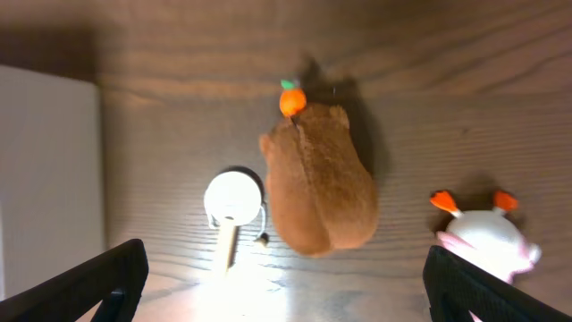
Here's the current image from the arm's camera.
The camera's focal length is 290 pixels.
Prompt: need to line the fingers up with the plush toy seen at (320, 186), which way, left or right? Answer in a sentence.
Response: To center on the plush toy seen at (320, 186), the arm must translate right.

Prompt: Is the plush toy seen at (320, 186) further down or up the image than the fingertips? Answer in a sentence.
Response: The plush toy seen at (320, 186) is further up in the image.

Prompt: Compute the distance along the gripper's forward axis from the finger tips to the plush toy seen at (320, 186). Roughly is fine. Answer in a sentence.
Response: Looking down the gripper's axis, the fingertips are behind the plush toy seen at (320, 186) by 0.10m.

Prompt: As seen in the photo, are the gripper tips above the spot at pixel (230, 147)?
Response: No.

